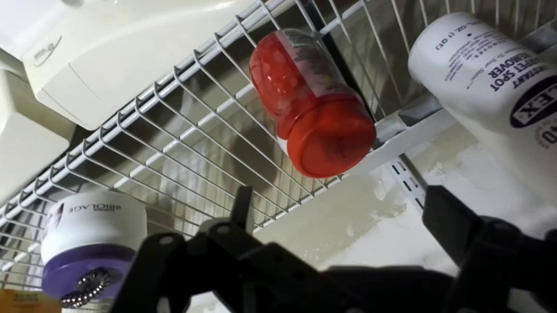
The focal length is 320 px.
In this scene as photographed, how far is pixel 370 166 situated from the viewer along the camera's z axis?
1.491 ft

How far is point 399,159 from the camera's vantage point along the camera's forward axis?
46.4cm

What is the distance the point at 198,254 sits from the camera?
0.111 meters

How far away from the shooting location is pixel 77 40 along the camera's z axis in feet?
1.576

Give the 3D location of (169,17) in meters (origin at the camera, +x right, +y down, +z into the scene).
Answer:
(-0.155, -0.197, 0.445)

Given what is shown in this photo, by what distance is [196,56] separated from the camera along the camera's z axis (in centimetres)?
29.1

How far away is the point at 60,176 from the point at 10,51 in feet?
1.076

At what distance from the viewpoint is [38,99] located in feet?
1.622

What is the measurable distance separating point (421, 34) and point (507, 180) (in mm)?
235

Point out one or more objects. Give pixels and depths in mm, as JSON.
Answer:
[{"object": "bottle", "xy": [300, 87], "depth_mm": 230}, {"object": "wall", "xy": [339, 230], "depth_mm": 490}, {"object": "shelf rods", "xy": [174, 141], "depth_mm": 341}]

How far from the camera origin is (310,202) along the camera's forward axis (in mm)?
523

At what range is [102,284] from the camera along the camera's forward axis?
1.060ft

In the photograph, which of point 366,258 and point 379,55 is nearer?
point 379,55

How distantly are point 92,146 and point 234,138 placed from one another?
14.2 centimetres

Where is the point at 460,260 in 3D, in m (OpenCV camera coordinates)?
(0.072, 0.041, 0.129)

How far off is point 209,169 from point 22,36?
0.387m

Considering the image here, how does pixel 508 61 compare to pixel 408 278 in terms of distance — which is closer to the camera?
pixel 408 278

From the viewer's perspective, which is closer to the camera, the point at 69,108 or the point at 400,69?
the point at 400,69
